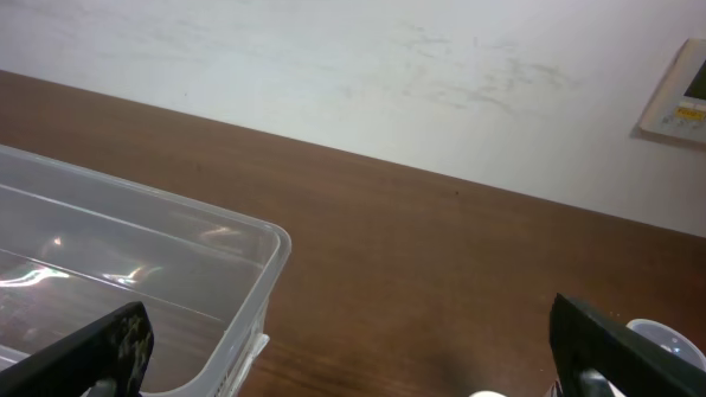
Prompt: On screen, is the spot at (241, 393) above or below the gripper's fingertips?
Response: Below

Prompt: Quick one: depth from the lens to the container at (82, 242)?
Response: ~29.5 cm

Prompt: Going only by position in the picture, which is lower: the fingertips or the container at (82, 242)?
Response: The fingertips

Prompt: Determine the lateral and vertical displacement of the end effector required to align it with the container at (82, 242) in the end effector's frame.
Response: Left: 19.7 cm / down: 9.4 cm

